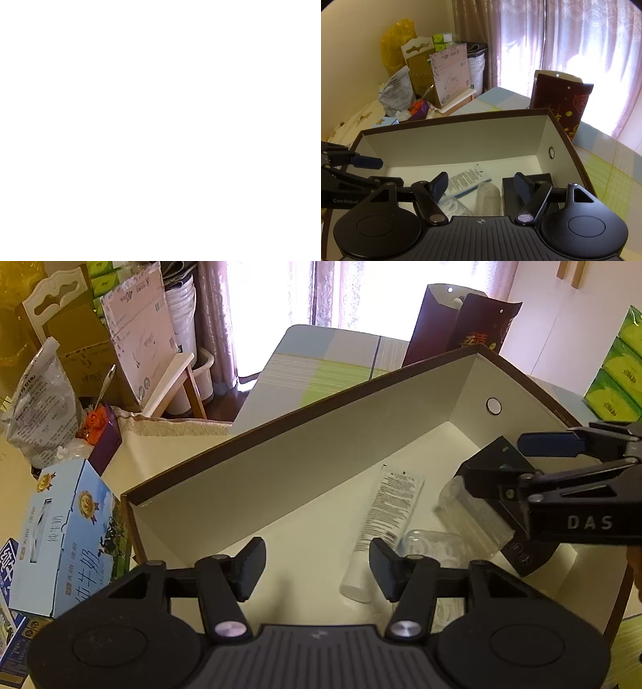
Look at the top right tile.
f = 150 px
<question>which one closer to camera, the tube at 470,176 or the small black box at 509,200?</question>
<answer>the small black box</answer>
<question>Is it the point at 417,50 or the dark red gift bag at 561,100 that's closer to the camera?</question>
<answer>the dark red gift bag at 561,100</answer>
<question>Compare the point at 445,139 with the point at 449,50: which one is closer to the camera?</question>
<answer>the point at 445,139</answer>
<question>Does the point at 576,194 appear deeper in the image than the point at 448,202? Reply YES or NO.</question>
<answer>NO</answer>
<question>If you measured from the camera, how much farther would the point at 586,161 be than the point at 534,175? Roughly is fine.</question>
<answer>6 cm</answer>
